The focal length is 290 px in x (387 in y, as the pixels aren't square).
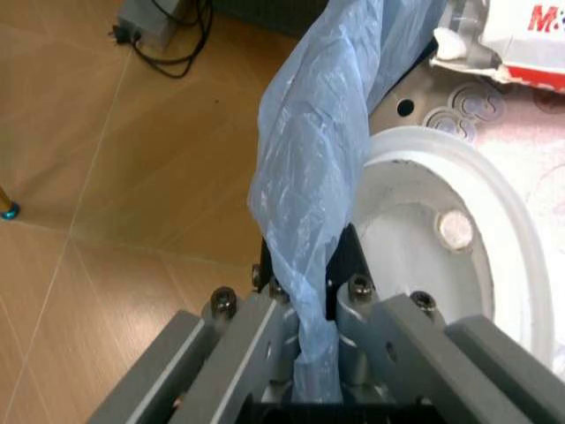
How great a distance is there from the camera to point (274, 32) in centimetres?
92.5

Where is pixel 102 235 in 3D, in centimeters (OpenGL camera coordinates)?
(-40.9, -3.7, -65.5)

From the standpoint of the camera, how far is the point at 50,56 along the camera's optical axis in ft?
2.50

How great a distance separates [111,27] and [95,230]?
1.523 feet

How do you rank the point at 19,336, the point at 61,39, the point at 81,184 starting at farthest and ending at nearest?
the point at 61,39 → the point at 81,184 → the point at 19,336

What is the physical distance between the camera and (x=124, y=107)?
2.479 feet

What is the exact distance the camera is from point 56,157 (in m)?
0.69

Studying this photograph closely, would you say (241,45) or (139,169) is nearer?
(139,169)

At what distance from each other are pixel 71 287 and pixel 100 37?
0.53m

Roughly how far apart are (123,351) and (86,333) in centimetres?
8.1

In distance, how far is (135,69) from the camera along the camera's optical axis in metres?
0.80

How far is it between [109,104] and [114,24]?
21.3cm

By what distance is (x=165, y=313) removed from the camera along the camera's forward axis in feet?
2.07

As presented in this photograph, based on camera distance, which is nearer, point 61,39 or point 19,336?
point 19,336

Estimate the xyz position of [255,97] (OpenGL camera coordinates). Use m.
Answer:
(-0.075, 0.255, -0.845)

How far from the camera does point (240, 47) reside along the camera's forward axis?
34.82 inches

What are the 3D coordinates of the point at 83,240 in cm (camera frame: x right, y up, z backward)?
(-44.6, -4.6, -64.3)

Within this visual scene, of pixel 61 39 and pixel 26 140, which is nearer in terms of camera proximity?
pixel 26 140

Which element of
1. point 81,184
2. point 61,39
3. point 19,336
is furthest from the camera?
point 61,39

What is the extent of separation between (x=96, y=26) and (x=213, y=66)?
33.7 centimetres

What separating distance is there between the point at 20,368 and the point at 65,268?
15.5 cm

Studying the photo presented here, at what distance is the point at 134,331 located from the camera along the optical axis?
60.9 cm

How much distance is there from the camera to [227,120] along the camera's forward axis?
0.80 m
